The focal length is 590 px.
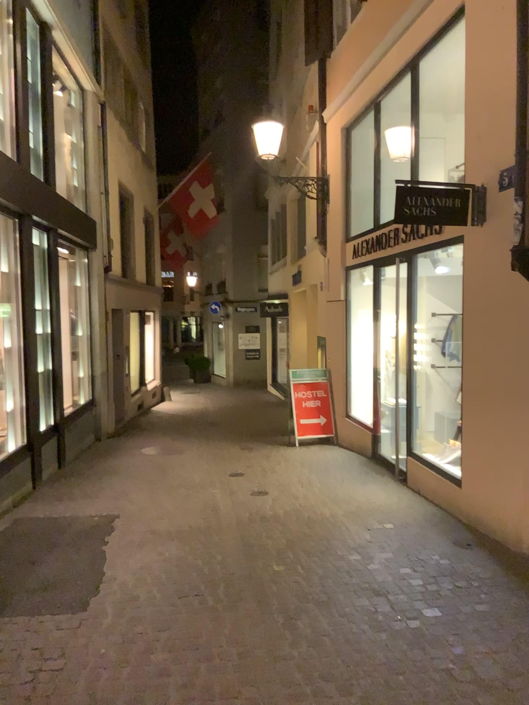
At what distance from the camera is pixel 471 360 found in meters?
4.76

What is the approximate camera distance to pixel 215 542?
181 inches

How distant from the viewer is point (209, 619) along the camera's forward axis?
3.33 metres

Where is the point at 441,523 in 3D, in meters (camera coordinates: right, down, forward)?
(1.50, 1.51, 4.95)

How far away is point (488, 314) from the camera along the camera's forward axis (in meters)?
4.61

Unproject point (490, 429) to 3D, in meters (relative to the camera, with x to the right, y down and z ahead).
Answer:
(1.79, 0.67, 4.61)

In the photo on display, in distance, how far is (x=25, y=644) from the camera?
10.0 feet

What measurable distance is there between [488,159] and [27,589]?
4427 mm

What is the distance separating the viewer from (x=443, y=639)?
304cm

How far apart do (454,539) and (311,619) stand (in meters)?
1.76

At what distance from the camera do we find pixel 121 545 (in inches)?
178

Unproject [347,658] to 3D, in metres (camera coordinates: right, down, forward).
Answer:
(0.41, 1.55, 2.89)

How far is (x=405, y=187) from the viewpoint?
451cm

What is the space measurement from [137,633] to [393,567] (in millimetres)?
1772

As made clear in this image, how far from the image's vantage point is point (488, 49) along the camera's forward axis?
4359 mm

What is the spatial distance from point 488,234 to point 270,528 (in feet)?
9.67
